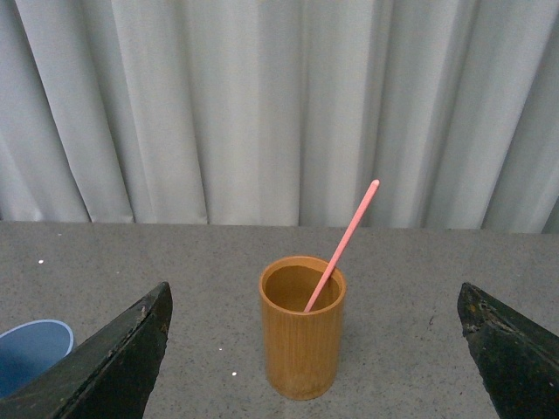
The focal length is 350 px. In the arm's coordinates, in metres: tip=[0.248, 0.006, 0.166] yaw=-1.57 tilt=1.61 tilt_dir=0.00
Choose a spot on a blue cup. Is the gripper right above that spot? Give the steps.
Blue cup: at (28, 345)
Going straight down, the gripper lands: below the picture
Offset right in the picture ≈ -0.229 m
Offset up in the picture ≈ 0.130 m
Picture right, in the arm's axes = (cos(yaw), sin(yaw)) = (cos(-1.57), sin(-1.57)) = (0.001, -1.000)
Picture up, in the arm's axes = (-sin(yaw), cos(yaw)) = (1.000, 0.001)
Move = offset right × picture right + offset up × picture up = -0.229 × (0.001, -1.000) + 0.130 × (1.000, 0.001) = (0.130, 0.229) m
Target = tip + move = (0.248, 0.006) + (0.130, 0.229) = (0.378, 0.235) m
Distance to move = √(0.130² + 0.229²) = 0.263 m
Lined up (within 0.02 m)? 0.263 ≥ 0.02, so no
